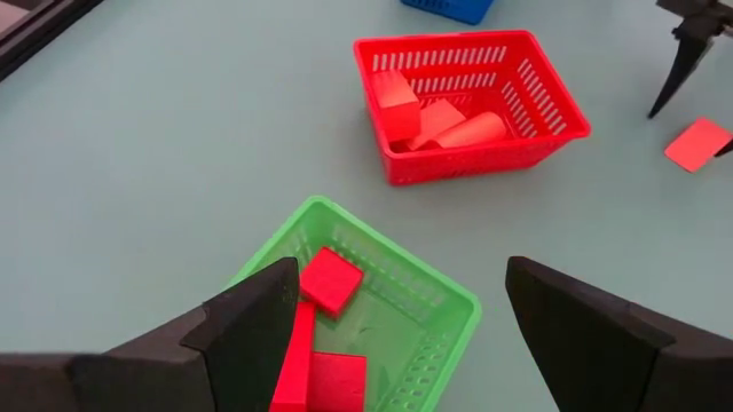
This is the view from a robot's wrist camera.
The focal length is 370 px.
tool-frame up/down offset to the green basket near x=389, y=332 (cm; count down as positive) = 9.9
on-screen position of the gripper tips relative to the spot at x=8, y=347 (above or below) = above
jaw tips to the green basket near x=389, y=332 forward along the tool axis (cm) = 9.9
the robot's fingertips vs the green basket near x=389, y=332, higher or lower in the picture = higher
